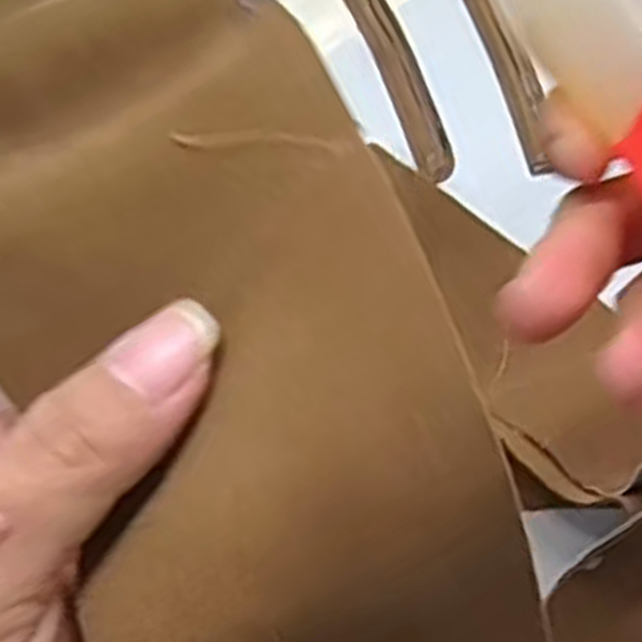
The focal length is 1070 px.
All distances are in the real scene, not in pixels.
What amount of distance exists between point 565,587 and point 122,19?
0.870ft

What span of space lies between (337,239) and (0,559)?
72 millimetres

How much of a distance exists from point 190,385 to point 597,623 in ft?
0.847

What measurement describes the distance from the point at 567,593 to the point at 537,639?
0.194 meters

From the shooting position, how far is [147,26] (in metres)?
0.214

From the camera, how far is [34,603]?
16.9cm

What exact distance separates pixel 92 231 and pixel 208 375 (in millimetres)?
33

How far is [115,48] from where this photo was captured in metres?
0.212

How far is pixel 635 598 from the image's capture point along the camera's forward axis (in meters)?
0.387

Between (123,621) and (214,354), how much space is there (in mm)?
45

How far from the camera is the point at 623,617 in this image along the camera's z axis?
38.4cm

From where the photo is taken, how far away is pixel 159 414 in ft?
0.577

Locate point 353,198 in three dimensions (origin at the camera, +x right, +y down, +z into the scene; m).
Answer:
(0.006, -0.021, 0.182)

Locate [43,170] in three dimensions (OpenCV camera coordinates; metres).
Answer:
(-0.047, -0.026, 0.189)

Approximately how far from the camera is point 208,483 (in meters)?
0.176

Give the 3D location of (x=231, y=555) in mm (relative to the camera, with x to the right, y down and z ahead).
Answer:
(-14, 37, 170)

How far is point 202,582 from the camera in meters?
0.170

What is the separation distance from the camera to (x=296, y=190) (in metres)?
0.186
